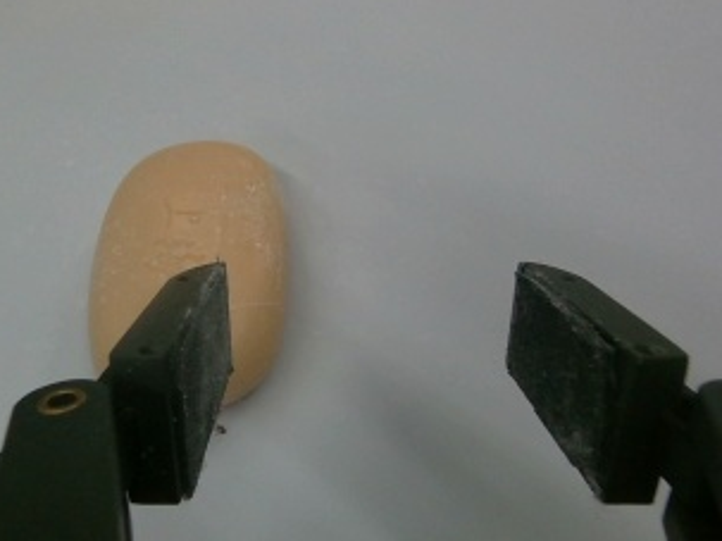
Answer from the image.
- Is pixel x=44, y=232 in excess of 100 mm from the lens? Answer yes or no.
- Yes.
- Out of pixel x=289, y=127 and pixel x=20, y=53, which is closer in?
- Pixel x=289, y=127.
- Of pixel x=370, y=401 and pixel x=689, y=82, which lies nearer to the camera?
- Pixel x=370, y=401.
- If I'm looking through this camera, how far away is pixel x=10, y=225?
- 181 mm.
- what depth is pixel x=306, y=456 at
- 137 mm.
- Please give distance of pixel x=44, y=232 from pixel x=20, y=53.
- 114 mm.
